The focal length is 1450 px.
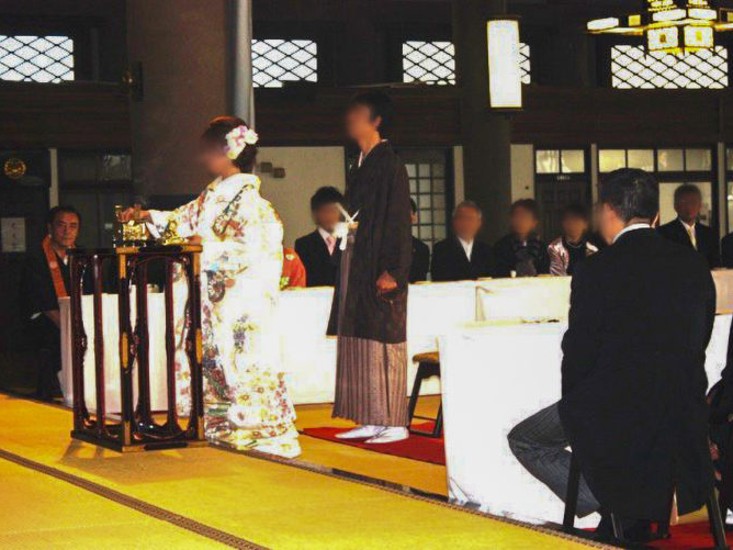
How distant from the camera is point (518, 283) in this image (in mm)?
7588

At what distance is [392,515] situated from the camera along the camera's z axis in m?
3.91

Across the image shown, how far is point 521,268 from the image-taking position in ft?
29.2

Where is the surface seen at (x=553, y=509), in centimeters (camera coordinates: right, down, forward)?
(56, 70, 434)

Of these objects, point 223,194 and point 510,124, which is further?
point 510,124

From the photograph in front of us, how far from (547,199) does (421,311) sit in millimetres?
7377

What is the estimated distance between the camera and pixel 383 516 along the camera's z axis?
390 centimetres

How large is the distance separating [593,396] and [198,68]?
4547mm

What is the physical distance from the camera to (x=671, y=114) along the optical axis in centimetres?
1535

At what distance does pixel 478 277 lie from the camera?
8661mm

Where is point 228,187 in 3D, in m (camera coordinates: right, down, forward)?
(-0.51, -0.33, 5.41)

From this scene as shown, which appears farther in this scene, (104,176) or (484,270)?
(104,176)

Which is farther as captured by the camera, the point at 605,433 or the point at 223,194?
the point at 223,194

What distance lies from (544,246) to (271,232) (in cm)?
390

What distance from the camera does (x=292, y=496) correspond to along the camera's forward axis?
166 inches

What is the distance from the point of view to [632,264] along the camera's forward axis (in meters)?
3.55

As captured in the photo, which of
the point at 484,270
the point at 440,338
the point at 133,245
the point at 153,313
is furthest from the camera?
the point at 484,270

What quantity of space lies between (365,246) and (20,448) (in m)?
1.59

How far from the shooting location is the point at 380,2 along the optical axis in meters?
15.0

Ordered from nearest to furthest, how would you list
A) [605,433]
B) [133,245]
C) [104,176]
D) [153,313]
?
[605,433], [133,245], [153,313], [104,176]

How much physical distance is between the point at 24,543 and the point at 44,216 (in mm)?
9601

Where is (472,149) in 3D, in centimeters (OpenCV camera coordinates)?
(99, -117, 1355)

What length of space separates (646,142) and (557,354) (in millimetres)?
11365
